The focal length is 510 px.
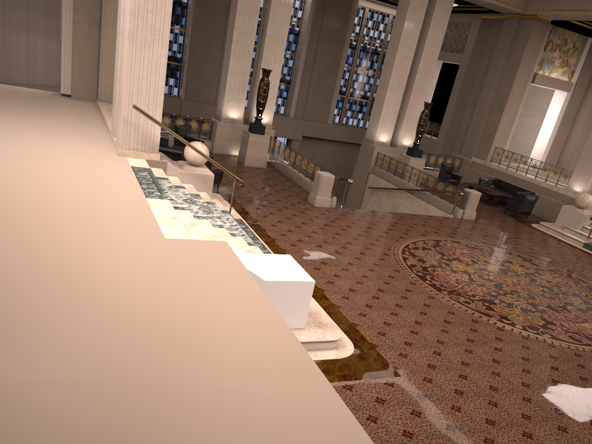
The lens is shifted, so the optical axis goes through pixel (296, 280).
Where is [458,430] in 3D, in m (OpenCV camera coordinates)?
(1.72, 1.59, 5.40)

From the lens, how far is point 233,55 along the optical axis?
1544 cm

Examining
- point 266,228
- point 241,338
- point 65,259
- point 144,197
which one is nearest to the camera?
point 241,338

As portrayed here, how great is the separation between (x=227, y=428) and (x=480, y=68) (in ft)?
69.4

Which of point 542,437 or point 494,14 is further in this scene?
point 494,14

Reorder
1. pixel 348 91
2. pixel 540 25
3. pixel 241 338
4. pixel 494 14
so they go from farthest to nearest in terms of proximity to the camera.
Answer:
pixel 348 91
pixel 494 14
pixel 540 25
pixel 241 338

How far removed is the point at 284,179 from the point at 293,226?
173 inches

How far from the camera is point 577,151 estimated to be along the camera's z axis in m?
21.9

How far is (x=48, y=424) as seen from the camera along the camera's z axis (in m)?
3.00

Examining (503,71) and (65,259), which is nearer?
(65,259)

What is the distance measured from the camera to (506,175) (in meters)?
18.9

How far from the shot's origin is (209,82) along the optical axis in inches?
863

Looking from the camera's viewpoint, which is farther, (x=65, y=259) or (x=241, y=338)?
(x=65, y=259)

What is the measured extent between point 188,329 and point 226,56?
1366cm

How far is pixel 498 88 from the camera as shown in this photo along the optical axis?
64.6 ft

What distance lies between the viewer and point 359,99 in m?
25.7

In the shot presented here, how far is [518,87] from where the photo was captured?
62.9 feet

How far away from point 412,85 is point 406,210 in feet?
16.3

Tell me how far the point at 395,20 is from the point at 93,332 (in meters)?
17.3

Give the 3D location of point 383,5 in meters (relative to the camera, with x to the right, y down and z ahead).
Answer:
(4.12, -12.95, 23.98)

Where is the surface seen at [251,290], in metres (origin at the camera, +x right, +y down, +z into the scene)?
(-0.46, 0.10, 5.24)

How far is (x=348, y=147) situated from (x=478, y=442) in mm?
22607

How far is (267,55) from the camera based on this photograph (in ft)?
51.9
